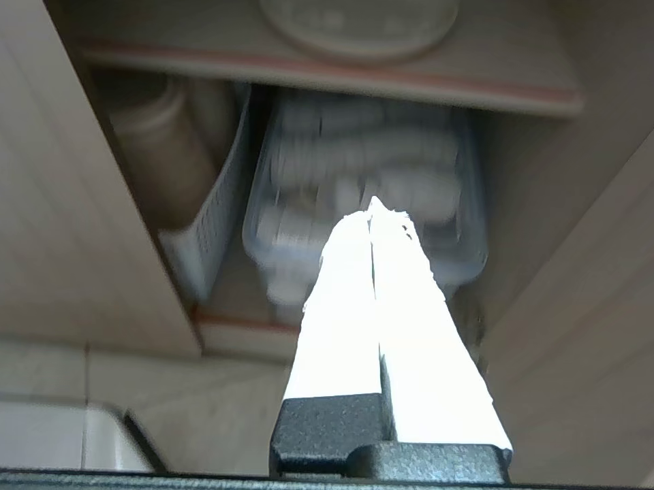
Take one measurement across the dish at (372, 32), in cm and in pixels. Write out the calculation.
Actual size ≈ 16.7 cm
Edges: (277, 32), (448, 32)
Size in the image = 448 − 277 = 171 px
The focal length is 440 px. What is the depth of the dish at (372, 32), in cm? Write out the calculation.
Depth = focal length × actual size ÷ size in the image = 440 × 16.7 ÷ 171 = 43.0 cm
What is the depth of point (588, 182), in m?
0.378
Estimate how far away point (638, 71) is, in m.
0.323
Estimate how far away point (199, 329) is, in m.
0.655
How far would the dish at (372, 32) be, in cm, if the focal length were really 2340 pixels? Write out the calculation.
Depth = focal length × actual size ÷ size in the image = 2340 × 16.7 ÷ 171 = 228.5 cm
